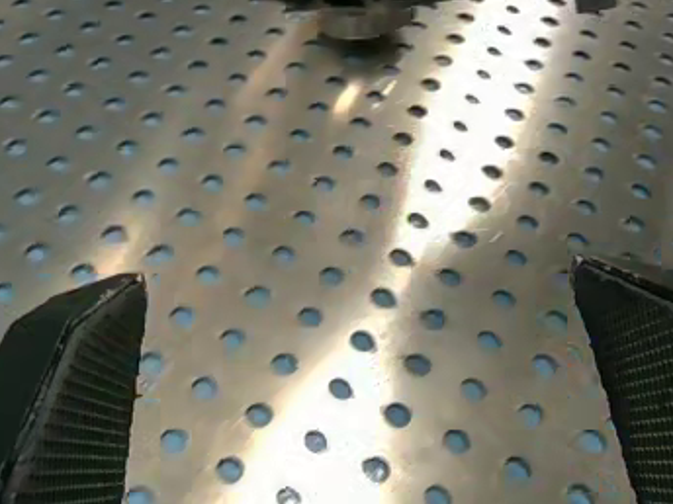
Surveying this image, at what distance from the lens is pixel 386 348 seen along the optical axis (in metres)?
0.20

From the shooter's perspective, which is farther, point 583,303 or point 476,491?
point 476,491

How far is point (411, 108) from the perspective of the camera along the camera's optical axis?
10.01 inches

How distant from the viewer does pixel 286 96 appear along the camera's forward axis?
249 mm

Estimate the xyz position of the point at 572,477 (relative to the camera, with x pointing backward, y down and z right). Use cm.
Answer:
(-18.4, 5.2, 5.4)

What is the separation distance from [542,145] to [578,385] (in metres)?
0.08

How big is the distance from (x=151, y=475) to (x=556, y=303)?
11.4 cm

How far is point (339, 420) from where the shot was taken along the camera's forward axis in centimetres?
18.6

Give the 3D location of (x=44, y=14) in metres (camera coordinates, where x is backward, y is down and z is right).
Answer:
(-0.261, -0.084, -0.103)

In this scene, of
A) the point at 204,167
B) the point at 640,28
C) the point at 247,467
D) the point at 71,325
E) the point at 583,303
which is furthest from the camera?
the point at 640,28

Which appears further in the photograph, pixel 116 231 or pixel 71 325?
pixel 116 231

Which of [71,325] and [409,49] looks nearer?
[71,325]

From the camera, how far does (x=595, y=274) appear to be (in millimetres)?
101

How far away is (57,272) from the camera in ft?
0.66

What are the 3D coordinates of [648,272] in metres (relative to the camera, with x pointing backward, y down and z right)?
(-0.094, 0.002, 0.037)

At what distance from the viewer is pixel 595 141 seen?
25.5 centimetres

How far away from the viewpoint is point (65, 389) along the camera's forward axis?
75mm

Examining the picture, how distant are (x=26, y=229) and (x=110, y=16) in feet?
0.31

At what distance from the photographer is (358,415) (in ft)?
0.62

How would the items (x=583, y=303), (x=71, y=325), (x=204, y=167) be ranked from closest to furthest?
(x=71, y=325) < (x=583, y=303) < (x=204, y=167)
